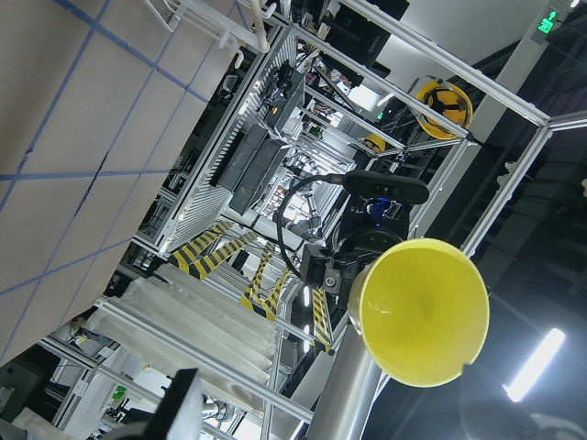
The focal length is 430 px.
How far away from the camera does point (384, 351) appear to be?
30.1cm

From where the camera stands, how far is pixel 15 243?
27.35 inches

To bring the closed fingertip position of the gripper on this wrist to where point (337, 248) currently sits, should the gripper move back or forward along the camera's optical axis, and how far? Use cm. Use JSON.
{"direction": "forward", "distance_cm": 24.3}

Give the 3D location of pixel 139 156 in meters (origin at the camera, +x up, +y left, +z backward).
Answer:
(0.155, 0.369, -1.006)

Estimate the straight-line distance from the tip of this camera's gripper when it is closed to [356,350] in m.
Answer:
0.469

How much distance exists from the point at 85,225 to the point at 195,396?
90.5 centimetres

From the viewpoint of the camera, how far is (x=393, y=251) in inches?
11.42

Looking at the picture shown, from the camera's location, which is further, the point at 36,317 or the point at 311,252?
the point at 36,317

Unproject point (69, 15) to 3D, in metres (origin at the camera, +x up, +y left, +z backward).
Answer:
(0.253, 0.277, -0.518)

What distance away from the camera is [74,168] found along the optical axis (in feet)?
2.441

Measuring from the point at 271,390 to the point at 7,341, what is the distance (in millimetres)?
871

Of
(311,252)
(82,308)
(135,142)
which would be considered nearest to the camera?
(311,252)

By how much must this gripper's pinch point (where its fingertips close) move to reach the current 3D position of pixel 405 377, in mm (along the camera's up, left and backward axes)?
(-45, -60, -119)

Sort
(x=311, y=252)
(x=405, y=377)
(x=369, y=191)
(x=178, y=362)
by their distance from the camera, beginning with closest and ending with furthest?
(x=405, y=377)
(x=311, y=252)
(x=369, y=191)
(x=178, y=362)

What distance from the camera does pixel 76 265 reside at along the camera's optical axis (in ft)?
3.325

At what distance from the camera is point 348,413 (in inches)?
23.30

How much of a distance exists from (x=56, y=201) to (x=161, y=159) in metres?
0.443

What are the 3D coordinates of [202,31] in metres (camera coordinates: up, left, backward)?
(0.419, 0.206, -0.935)

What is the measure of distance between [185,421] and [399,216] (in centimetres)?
33.8

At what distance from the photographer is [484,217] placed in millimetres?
1331

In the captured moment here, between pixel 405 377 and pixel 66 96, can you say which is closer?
pixel 405 377

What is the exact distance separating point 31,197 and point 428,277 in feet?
2.070

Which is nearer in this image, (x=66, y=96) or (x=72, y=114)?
(x=66, y=96)

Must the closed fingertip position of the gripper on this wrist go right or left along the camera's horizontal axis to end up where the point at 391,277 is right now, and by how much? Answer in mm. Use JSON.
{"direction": "right", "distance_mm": 59}

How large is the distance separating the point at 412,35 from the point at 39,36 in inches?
40.22

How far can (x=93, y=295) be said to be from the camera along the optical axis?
1.279 metres

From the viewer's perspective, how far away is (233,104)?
1.858m
